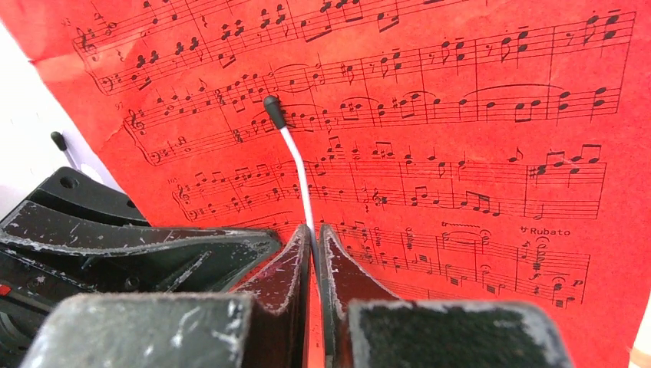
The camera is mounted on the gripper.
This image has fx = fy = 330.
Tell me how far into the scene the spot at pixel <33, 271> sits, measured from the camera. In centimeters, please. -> about 14.5 centimetres
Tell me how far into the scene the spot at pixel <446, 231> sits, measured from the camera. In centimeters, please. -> about 13.4 centimetres
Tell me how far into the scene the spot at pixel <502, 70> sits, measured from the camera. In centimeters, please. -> about 9.5 centimetres
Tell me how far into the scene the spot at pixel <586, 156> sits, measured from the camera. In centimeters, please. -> about 9.8 centimetres
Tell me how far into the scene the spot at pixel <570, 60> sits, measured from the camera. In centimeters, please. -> about 8.7 centimetres
